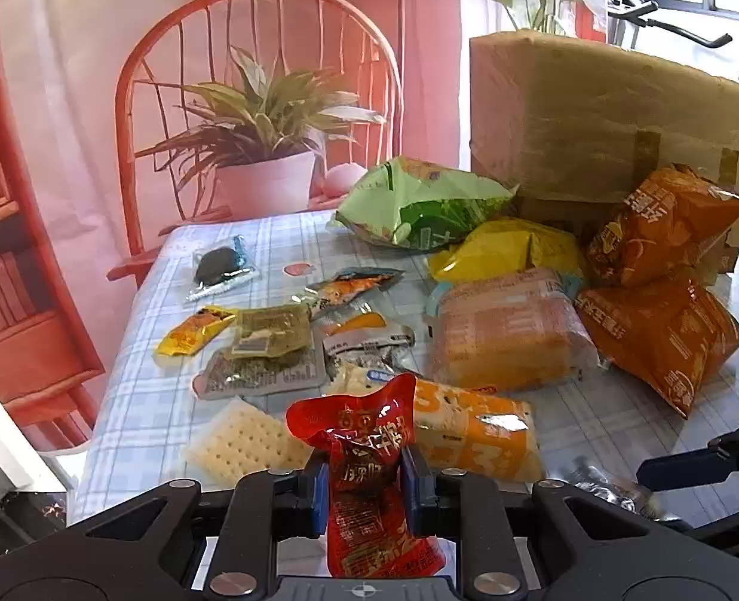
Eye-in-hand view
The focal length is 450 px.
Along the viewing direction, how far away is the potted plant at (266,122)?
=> 0.550 m or so.
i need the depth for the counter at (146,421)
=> 0.262 m.
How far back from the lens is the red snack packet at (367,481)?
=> I'd estimate 0.127 m.
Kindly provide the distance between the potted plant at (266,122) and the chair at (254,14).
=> Close to 0.151 m.
